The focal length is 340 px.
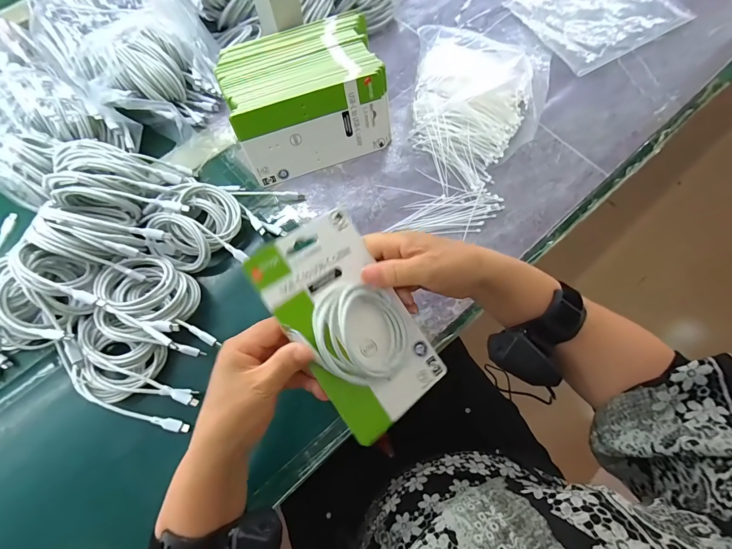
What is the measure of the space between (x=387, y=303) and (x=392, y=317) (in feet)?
0.04

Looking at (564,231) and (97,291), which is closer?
(97,291)

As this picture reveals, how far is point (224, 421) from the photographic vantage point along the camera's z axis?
258mm

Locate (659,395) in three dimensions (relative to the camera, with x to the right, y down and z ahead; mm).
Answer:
(241, 99, 281)

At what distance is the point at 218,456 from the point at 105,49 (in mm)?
516

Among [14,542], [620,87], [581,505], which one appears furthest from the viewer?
[620,87]

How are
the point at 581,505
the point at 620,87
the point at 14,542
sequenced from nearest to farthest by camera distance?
the point at 581,505 → the point at 14,542 → the point at 620,87

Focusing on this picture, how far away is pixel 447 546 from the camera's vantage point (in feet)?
0.79

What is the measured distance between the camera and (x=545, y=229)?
1.412 feet

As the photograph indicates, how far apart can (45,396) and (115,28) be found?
0.47 m

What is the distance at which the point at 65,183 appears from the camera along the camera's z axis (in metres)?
0.38

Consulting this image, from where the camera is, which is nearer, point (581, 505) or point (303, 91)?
point (581, 505)

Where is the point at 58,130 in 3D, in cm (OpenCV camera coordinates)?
(-36.7, -17.2, 40.9)

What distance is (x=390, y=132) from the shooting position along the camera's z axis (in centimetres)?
48.3

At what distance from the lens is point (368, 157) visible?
0.48m

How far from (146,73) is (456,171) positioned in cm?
43.2

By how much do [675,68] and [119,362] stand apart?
0.83m

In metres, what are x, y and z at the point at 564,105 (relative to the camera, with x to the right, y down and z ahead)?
(0.285, -0.242, 0.490)

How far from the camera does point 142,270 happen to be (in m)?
0.41

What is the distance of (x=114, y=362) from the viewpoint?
0.37 meters

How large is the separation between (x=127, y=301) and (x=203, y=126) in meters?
0.28

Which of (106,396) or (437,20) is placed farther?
(437,20)

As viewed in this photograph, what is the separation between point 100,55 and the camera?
1.434 ft
